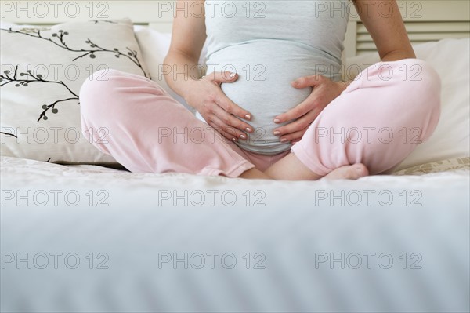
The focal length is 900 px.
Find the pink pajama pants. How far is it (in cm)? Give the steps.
Pixel: (324, 143)
Opposite edges: (83, 131), (437, 118)
Apparent size = √((437 - 83)² + (131 - 118)²) = 354 px
True size ≈ 80.0 cm
Depth = focal length · true size / apparent size = 900 · 80.0 / 354 = 203.4 cm
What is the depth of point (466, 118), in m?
2.478
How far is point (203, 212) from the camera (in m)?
1.573
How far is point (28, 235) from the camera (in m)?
1.566
